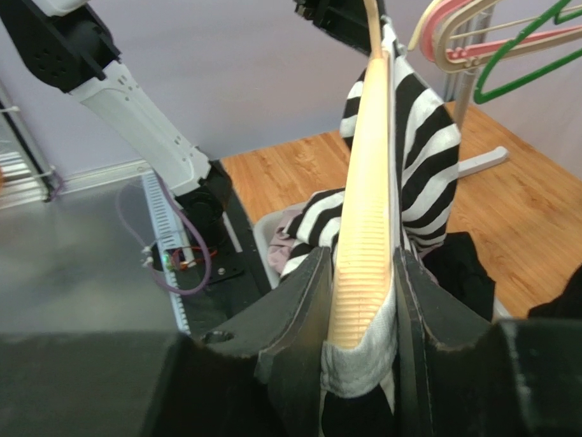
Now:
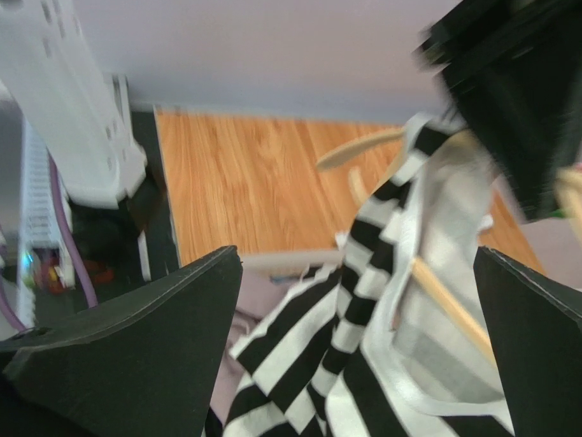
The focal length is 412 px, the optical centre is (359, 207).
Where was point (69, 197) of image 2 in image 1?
[174, 195]
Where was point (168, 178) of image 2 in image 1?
[238, 193]
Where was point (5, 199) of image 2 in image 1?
[145, 230]
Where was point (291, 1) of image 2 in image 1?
[284, 49]
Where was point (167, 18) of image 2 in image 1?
[209, 93]
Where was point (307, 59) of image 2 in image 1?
[313, 87]
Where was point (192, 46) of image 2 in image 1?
[231, 106]
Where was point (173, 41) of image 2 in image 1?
[218, 107]
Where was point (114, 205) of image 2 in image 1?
[197, 185]
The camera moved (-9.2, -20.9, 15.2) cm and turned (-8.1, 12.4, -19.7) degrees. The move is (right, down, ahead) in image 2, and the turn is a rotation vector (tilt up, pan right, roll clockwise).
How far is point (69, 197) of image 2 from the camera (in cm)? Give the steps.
Match in image 1: (174, 195)
Lens distortion: small
Without the rotation = (174, 195) rotated by (8.1, -12.4, 19.7) degrees = (77, 42)
Shift in y = 42 - 197 = -155 px
Pixels from centre = 42 - 207 = -165 px
Depth = (focal length * move down - pixels from centre * move ahead) / shift = (412 * (-20.9) - (-165) * 15.2) / (-155) = (-8610.8 - (-2508)) / (-155) = -6102.8 / (-155) = 39.4 cm
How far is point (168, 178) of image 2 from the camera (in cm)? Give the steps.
Match in image 1: (238, 193)
Lens distortion: small
Without the rotation = (238, 193) rotated by (8.1, -12.4, 19.7) degrees = (155, 69)
Shift in y = 69 - 178 = -109 px
Pixels from centre = 69 - 207 = -138 px
Depth = (focal length * move down - pixels from centre * move ahead) / shift = (412 * (-20.9) - (-138) * 15.2) / (-109) = (-8610.8 - (-2097.6)) / (-109) = -6513.2 / (-109) = 59.8 cm
